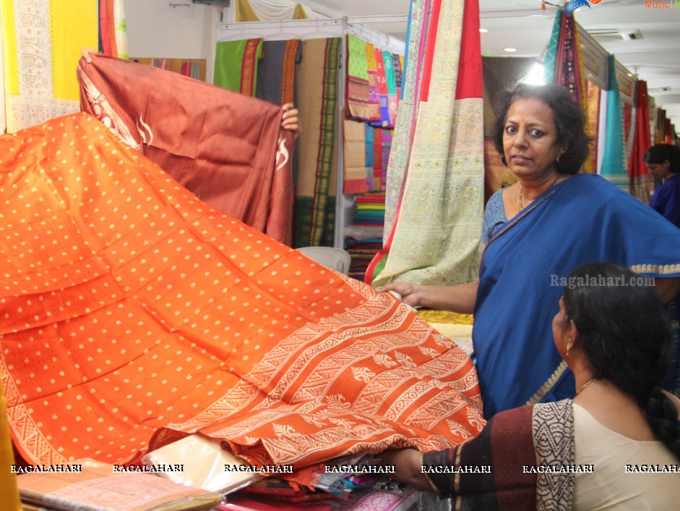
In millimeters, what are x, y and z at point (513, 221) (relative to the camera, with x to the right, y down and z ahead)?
(515, -100, 2209)

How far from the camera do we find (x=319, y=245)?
4887 millimetres

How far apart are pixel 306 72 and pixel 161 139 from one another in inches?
85.9

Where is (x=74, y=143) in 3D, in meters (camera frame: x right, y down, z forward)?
(-0.88, -0.37, 2.40)

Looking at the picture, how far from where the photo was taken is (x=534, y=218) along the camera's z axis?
2.15m

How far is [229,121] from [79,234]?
0.89 meters

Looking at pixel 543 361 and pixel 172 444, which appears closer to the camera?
pixel 172 444

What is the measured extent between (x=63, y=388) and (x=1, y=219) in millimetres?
603

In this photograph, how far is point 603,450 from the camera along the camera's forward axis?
1.40 metres

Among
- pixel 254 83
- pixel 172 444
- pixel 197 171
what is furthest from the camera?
pixel 254 83

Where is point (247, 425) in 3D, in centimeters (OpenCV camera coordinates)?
(-20, 37, 160)

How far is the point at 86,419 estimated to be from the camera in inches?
68.0

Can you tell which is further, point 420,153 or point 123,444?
point 420,153

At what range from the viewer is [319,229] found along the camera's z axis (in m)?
4.80

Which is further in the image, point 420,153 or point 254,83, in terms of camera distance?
point 254,83

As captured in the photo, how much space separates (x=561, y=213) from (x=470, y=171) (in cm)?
102

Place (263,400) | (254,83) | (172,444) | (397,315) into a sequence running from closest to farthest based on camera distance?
1. (172,444)
2. (263,400)
3. (397,315)
4. (254,83)

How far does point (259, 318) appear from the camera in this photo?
2.07 meters

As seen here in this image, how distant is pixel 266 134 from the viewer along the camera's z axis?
2.92 metres

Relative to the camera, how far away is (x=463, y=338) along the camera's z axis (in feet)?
8.64

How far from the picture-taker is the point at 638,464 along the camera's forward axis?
54.9 inches

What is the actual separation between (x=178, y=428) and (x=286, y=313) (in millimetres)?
617

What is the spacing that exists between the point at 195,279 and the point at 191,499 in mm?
1012
